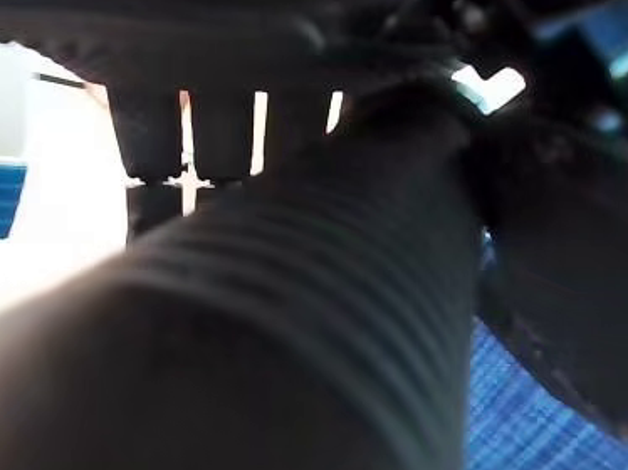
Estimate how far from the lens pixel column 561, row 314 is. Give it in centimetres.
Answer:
6.4 centimetres.
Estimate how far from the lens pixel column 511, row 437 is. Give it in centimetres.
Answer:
52.9 centimetres.
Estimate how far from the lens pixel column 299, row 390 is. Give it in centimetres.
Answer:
4.5 centimetres.
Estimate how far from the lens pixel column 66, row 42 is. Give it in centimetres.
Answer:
6.3 centimetres.
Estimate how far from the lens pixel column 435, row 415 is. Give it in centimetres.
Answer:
5.4 centimetres.
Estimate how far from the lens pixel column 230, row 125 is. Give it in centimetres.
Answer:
10.9 centimetres.
